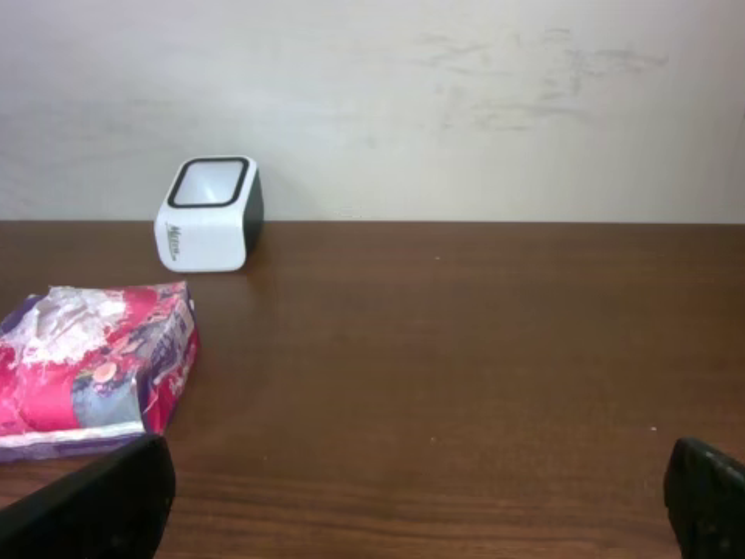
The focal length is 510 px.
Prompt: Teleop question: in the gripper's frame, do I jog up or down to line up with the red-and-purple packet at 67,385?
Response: Shift down.

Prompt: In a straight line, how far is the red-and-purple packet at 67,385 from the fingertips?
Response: The gap is 28.1 cm.

